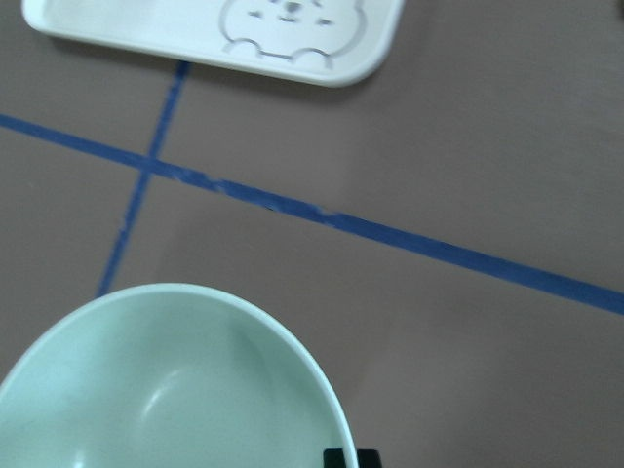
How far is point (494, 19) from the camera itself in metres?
0.25

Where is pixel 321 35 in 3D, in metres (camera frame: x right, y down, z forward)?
(0.005, -0.123, 0.281)

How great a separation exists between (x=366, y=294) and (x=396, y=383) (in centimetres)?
4.8

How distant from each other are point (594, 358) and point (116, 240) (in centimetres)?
28.2

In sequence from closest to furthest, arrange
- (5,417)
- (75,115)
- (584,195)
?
(5,417) < (584,195) < (75,115)

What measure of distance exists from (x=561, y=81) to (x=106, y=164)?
0.29 meters

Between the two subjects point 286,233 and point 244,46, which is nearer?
point 286,233

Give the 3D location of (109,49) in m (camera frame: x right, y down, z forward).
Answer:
(-0.153, -0.138, 0.338)

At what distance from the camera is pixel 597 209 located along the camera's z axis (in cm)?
21.7

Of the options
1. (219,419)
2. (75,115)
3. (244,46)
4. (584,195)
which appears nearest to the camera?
(219,419)

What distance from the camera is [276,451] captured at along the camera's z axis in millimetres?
182

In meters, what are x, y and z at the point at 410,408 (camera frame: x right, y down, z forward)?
(0.049, 0.088, 0.226)

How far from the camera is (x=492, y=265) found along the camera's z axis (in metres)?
0.23

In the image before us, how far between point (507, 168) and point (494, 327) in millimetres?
82

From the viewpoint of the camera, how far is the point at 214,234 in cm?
28.0

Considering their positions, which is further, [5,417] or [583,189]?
[583,189]

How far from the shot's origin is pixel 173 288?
171 millimetres

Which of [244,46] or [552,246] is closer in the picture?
[552,246]

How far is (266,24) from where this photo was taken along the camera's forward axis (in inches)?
11.66

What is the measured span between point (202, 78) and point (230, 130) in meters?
0.05

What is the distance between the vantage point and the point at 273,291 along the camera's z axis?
261mm

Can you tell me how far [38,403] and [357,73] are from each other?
0.22 m

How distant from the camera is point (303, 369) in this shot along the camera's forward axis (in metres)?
0.17
